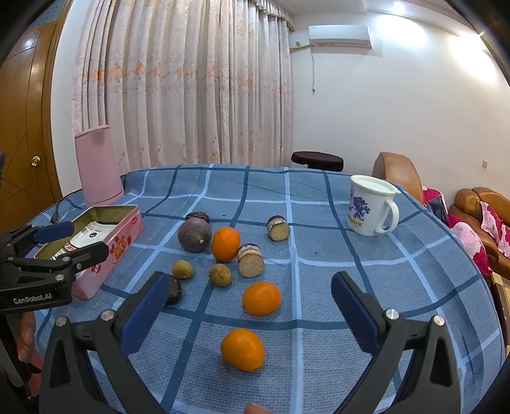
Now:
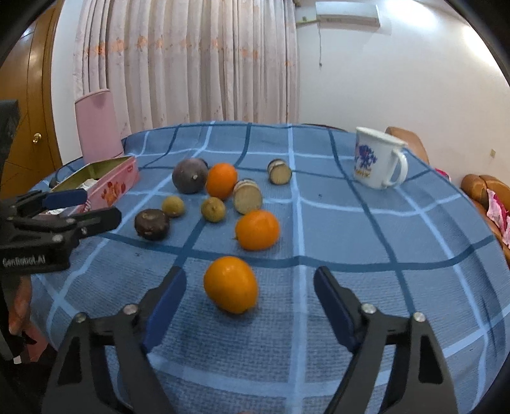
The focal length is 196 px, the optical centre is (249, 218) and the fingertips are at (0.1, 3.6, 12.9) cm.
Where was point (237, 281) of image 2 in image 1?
[248, 347]
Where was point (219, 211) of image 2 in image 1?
[226, 278]
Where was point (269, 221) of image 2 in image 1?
[271, 292]
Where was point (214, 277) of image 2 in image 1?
[229, 345]
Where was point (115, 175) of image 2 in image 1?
[121, 228]
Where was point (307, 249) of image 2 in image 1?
[304, 312]
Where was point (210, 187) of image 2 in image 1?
[215, 251]
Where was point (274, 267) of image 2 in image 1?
[276, 329]
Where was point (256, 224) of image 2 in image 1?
[260, 295]
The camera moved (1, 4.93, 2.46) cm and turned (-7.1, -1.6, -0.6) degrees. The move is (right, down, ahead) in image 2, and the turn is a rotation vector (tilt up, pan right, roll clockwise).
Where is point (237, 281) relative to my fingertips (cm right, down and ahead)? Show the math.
Match in image 1: (248, 347)
Lens distortion: too large to triangulate
Depth by eye ≈ 11.6 cm
Right of the camera ≈ -0.7 cm
Down from the camera ≈ 3.9 cm
Offset = (right, down, depth) − fingertips = (-0.7, 3.9, 11.6) − (0.1, 3.6, 12.9) = (-0.8, 0.3, -1.3) cm
Between the fingers? yes
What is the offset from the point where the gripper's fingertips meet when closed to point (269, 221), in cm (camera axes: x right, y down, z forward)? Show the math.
Match in image 1: (271, 292)
Lens distortion: too large to triangulate
Depth by eye ≈ 16.8 cm
Right of the camera = (x − centre x) × depth / focal length = (269 − 249) × 16.8 / 196 = 1.7 cm
Down from the camera = (y − centre y) × depth / focal length = (221 − 218) × 16.8 / 196 = 0.3 cm
Offset = (right, down, depth) − fingertips = (1.7, 0.3, 16.8) − (0.1, 3.6, 12.9) = (1.6, -3.3, 3.9) cm
Between the fingers? no
